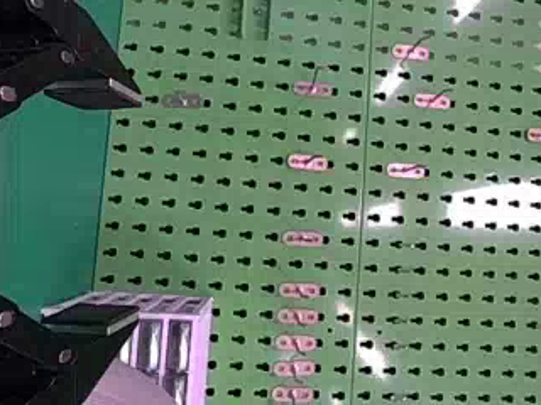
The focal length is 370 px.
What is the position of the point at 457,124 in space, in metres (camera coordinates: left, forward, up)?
(-0.383, 0.716, 0.161)

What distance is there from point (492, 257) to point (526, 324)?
0.157 meters

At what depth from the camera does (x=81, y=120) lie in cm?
61.8

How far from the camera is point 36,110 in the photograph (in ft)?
1.687

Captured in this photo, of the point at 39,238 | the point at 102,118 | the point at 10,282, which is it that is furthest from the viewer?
the point at 102,118

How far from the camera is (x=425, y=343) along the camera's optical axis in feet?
2.255

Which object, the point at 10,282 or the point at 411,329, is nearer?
the point at 10,282

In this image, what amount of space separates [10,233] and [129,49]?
0.424 metres

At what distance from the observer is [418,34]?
72.9cm

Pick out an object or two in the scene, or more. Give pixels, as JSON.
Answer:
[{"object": "wheel", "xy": [132, 387]}]

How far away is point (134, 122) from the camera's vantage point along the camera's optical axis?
2.331 ft

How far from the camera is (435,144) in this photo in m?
0.712

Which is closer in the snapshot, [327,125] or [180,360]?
[180,360]

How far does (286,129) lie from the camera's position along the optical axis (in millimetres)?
711

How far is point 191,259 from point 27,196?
29.2 cm

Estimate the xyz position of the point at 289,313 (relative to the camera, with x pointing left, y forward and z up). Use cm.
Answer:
(-3.9, 68.9, -21.0)

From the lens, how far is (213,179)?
70.3 cm

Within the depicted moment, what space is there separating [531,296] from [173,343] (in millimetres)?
689
